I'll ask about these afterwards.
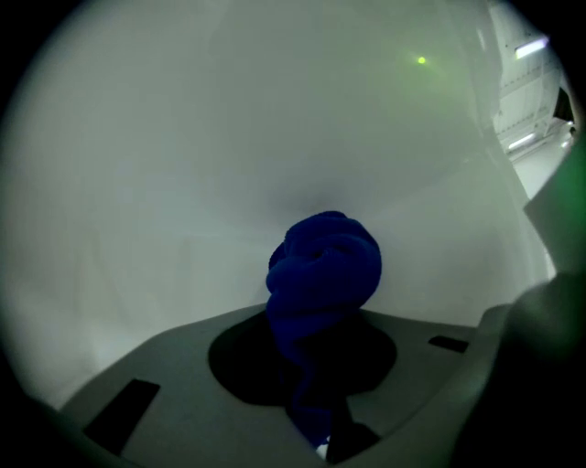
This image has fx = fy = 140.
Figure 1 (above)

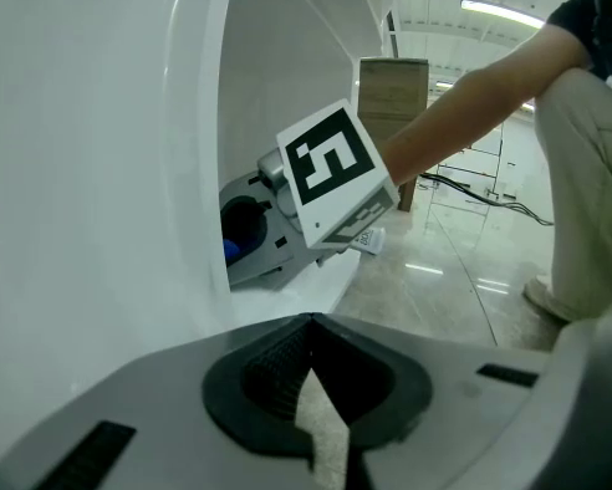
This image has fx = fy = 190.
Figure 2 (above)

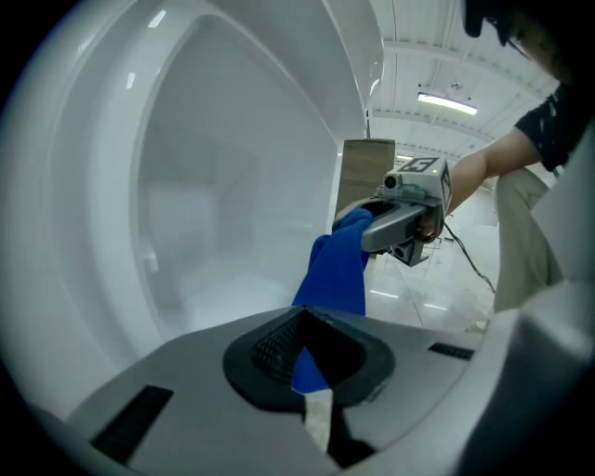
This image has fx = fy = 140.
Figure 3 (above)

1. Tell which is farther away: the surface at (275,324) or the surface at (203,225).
surface at (203,225)
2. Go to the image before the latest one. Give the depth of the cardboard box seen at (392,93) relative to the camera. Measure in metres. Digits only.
0.667
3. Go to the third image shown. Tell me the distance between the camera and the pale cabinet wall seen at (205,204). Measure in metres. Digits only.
0.206
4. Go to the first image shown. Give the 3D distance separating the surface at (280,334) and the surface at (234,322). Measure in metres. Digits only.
0.029
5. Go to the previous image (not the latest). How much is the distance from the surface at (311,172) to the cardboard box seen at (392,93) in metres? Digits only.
0.949
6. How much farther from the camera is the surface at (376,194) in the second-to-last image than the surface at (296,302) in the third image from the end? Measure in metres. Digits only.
0.028
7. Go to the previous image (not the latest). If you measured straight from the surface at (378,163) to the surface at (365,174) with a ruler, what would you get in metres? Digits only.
0.010
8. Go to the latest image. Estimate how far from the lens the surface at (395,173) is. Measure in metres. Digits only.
0.171
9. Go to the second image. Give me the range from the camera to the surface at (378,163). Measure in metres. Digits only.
0.094
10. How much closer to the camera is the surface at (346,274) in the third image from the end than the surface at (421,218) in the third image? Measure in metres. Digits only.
0.058
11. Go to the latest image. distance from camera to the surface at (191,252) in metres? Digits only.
0.199
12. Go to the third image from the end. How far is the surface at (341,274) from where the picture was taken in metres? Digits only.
0.072
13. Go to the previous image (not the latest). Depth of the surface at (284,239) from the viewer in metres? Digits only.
0.154
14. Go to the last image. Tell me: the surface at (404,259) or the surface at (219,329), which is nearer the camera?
surface at (219,329)
